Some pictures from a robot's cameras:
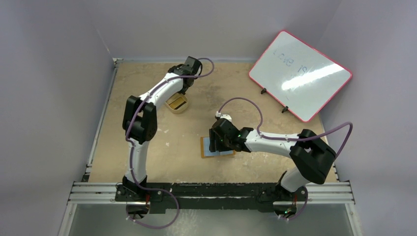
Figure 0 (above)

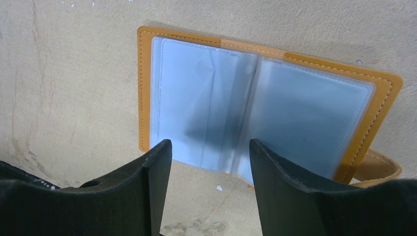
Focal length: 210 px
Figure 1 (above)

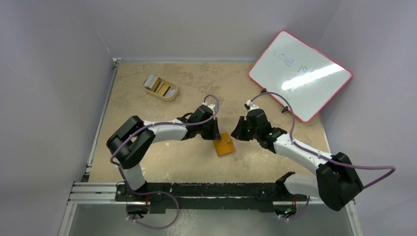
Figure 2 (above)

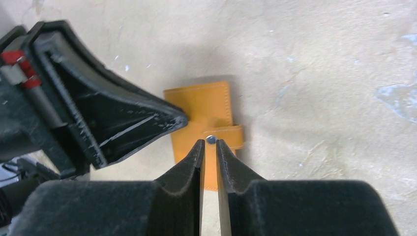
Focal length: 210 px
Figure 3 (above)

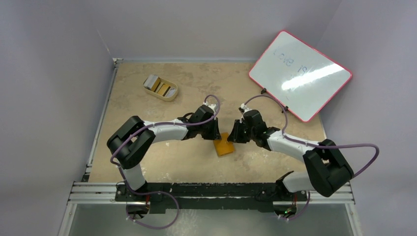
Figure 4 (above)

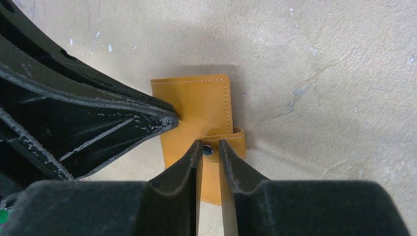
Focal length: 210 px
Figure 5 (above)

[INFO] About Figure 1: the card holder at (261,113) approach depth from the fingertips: 1.2 cm
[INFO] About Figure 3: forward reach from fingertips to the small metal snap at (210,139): 3.1 cm
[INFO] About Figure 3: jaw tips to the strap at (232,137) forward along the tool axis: 2.7 cm
